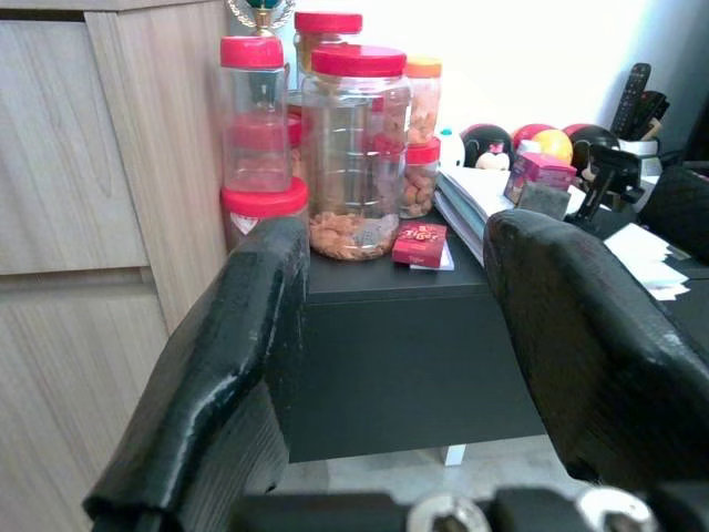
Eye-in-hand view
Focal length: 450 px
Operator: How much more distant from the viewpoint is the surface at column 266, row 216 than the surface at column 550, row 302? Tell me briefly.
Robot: The surface at column 266, row 216 is 458mm farther back.
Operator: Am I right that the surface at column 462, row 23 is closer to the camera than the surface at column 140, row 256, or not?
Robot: no
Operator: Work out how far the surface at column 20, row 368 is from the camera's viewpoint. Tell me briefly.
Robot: Depth: 336mm.
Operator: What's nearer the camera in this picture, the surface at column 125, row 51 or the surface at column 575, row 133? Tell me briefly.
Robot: Should be the surface at column 125, row 51.
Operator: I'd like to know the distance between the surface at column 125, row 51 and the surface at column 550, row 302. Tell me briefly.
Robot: That's roughly 250mm.
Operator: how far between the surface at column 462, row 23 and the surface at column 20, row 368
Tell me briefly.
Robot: They're about 810mm apart.
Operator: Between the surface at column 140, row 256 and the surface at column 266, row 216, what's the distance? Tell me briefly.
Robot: Approximately 236mm.
